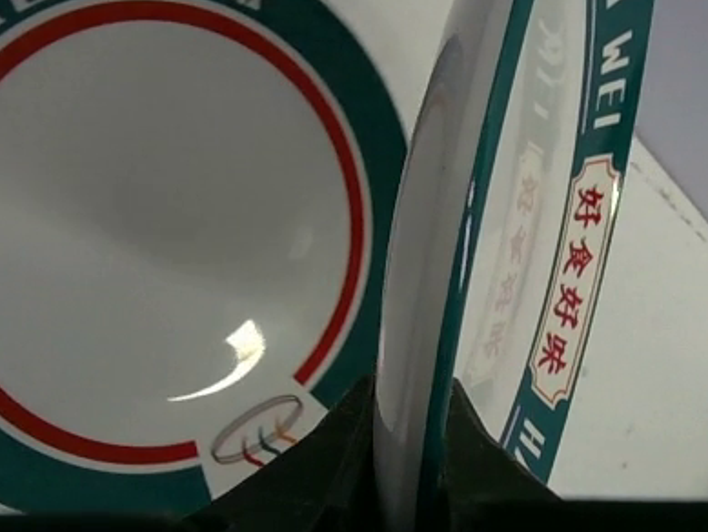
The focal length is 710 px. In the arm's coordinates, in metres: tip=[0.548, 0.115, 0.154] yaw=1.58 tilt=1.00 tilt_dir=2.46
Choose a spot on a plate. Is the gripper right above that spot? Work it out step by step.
Plate: pixel (128, 150)
Where the gripper would land: (136, 305)
Gap right in the picture: about 0.000 m
Gap up in the picture: about 0.054 m
Picture right, in the arm's axes = (cos(yaw), sin(yaw)) = (cos(1.58), sin(1.58)) = (-0.009, 1.000)
Picture up, in the arm's axes = (-sin(yaw), cos(yaw)) = (-1.000, -0.009)
Move = gap right * picture right + gap up * picture up = 0.000 * (-0.009, 1.000) + 0.054 * (-1.000, -0.009) = (-0.054, 0.000) m
Target = tip + move = (0.548, 0.115) + (-0.054, 0.000) = (0.494, 0.115) m
Distance to move = sqrt((-0.054)^2 + 0.000^2) = 0.054 m
Lined up (within 0.02 m)? 0.054 >= 0.02, so no
